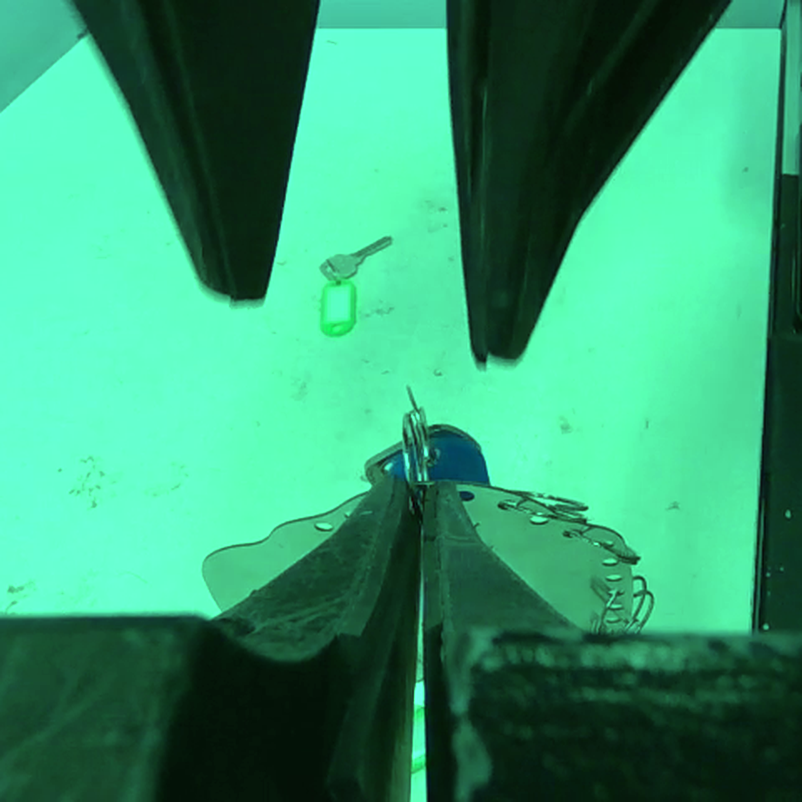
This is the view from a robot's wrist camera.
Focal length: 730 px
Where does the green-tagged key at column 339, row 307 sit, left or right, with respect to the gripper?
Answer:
For the green-tagged key at column 339, row 307, it's left.
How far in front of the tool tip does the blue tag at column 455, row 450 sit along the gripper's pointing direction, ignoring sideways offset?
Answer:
That'd be 0.8 centimetres.
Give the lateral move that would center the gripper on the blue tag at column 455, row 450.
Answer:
Probably 0.7 centimetres to the right.
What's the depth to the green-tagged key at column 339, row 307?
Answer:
The camera is 46.3 centimetres from the green-tagged key at column 339, row 307.
